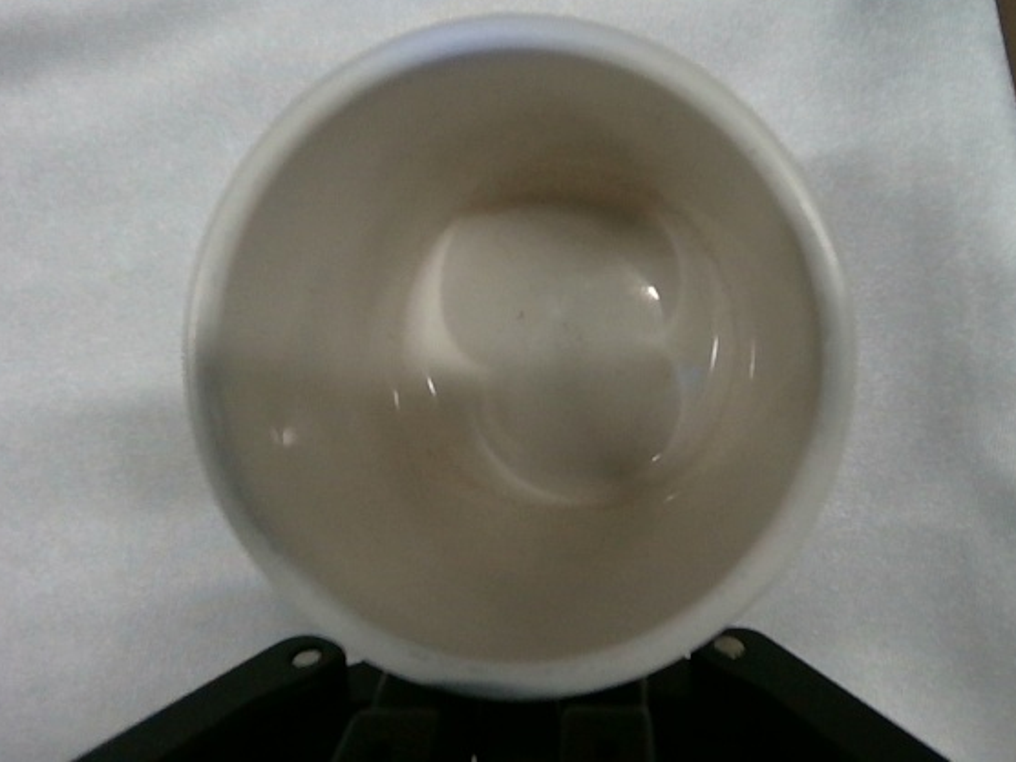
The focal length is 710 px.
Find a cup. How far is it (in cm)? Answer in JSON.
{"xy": [521, 328], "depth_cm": 16.9}
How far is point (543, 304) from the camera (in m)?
0.169
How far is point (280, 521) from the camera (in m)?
0.103
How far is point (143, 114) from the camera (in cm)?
20.7
